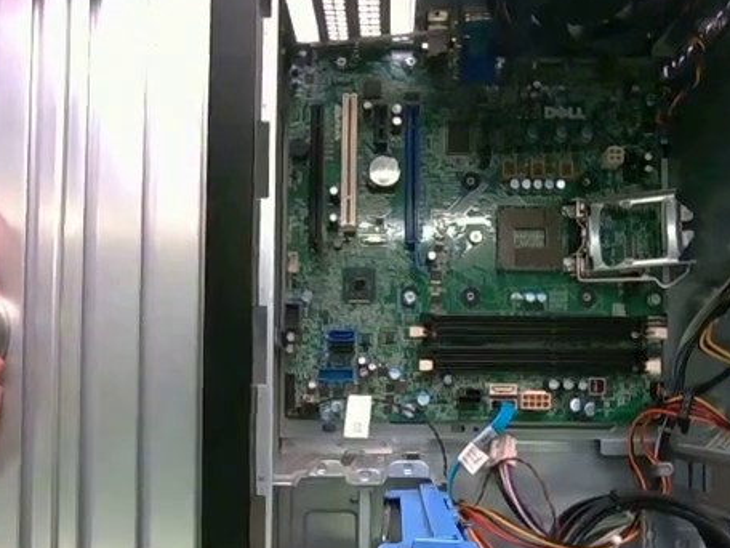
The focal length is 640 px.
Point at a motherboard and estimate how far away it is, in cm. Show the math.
Position in the image: (477, 202)
Edge pixels: (477, 421), (483, 52)
Size in the image = √((483 - 477)² + (421 - 52)²) = 369 px
True size ≈ 23.3 cm
Depth = focal length · true size / size in the image = 640 · 23.3 / 369 = 40.4 cm
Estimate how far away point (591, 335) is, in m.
0.40
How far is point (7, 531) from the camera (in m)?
0.42
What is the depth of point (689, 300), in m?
0.42
